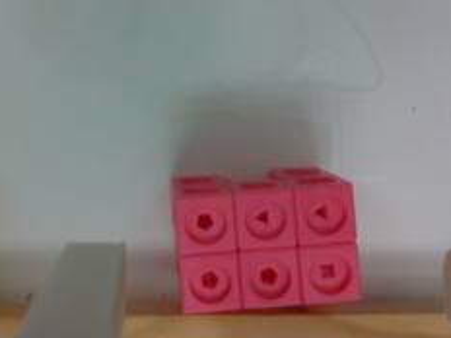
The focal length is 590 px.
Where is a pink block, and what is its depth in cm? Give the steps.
Pixel: (329, 267)
Endpoints: (327, 245), (332, 301)
Apparent size = sqrt((332 - 327)^2 + (301 - 245)^2) = 56 px
Physical size ≈ 1.9 cm
Depth = focal length * physical size / apparent size = 590 * 1.9 / 56 = 20.0 cm
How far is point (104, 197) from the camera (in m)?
0.232
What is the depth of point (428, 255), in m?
0.234
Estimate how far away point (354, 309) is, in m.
0.223
